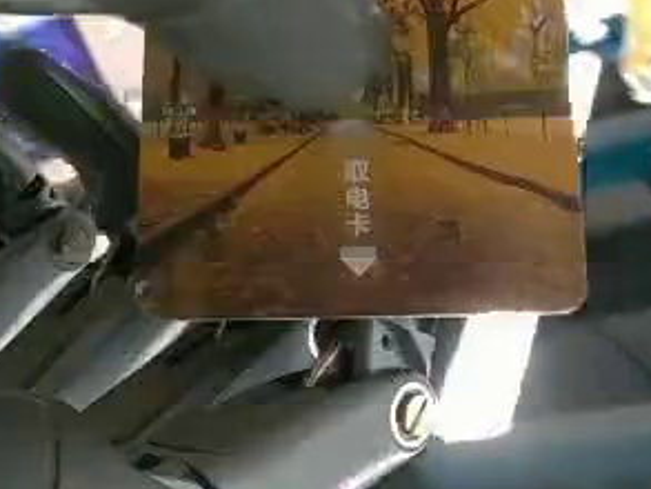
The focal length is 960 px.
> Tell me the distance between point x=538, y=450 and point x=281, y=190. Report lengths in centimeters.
253.3 cm
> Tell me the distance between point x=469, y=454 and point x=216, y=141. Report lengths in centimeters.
259.3 cm
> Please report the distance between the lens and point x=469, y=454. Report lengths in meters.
2.613 m
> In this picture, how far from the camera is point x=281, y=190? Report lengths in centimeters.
11.6 cm
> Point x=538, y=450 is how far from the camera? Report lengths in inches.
99.4 in
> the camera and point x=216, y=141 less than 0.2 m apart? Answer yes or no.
yes
